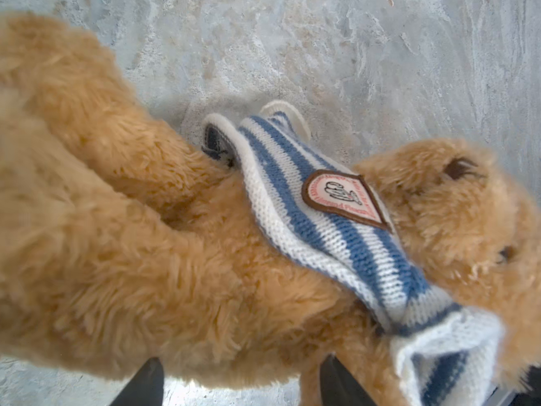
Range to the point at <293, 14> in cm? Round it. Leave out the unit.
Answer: 25
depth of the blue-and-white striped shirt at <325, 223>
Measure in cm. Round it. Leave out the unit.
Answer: 11
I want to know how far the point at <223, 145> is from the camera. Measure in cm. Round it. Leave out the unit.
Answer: 16
